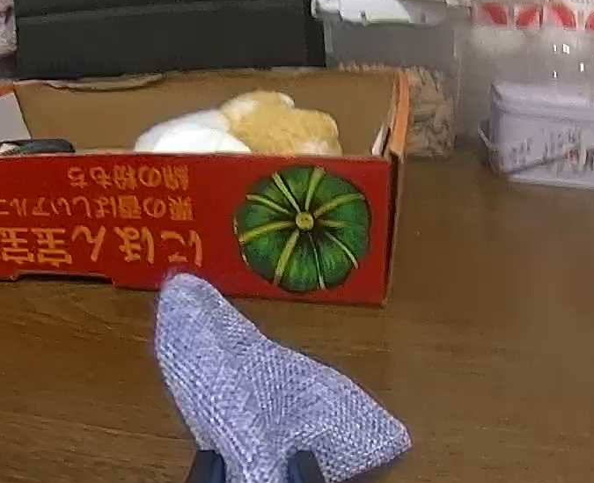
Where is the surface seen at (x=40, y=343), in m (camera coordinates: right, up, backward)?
(-0.112, -0.043, -0.268)

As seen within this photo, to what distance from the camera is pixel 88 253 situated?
0.305 meters

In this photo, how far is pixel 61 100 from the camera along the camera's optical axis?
0.512 m

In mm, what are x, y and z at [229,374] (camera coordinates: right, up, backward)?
(-16, -32, -153)

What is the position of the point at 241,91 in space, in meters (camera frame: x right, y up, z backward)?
(-0.041, 0.114, -0.486)

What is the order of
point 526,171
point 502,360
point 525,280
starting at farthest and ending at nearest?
1. point 526,171
2. point 525,280
3. point 502,360

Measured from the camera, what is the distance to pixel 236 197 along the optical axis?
278 mm

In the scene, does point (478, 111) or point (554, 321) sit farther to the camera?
point (478, 111)

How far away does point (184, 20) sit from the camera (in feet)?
1.583

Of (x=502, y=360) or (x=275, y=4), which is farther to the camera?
(x=275, y=4)

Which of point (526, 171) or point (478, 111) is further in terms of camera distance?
point (478, 111)

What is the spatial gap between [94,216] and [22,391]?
0.092 metres

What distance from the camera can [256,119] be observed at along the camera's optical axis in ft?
1.356

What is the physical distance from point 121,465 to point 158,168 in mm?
131

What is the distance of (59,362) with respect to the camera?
255mm

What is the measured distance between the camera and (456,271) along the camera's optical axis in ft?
1.068

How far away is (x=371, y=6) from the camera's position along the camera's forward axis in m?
0.449

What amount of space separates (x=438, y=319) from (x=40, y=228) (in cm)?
19.3

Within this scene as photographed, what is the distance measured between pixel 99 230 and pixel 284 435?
186 mm

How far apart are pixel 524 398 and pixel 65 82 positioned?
1.432 ft

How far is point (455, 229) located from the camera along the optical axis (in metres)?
0.376

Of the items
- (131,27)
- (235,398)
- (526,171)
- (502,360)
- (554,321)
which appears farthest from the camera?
(131,27)

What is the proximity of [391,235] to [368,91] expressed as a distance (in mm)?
220
